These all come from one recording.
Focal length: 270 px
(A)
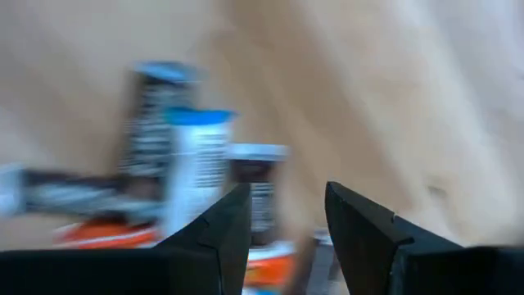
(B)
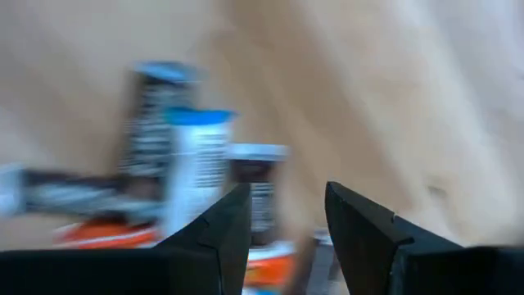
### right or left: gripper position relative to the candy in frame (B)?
right

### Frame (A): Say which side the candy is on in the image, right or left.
left

